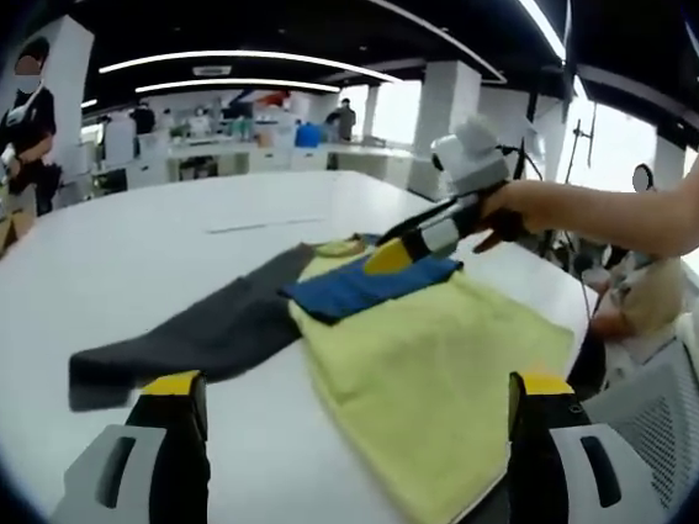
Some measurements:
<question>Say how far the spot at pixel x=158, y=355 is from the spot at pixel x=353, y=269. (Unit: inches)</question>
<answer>approx. 11.8 inches</answer>
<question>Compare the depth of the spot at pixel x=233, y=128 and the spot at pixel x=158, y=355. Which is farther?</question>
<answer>the spot at pixel x=233, y=128</answer>
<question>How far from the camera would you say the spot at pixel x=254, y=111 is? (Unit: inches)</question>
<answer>approx. 189.2 inches</answer>
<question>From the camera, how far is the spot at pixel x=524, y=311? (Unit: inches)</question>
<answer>approx. 14.1 inches</answer>
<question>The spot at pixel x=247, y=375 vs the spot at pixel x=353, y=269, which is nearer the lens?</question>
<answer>the spot at pixel x=247, y=375</answer>
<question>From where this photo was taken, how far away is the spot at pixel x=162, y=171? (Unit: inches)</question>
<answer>approx. 69.7 inches</answer>
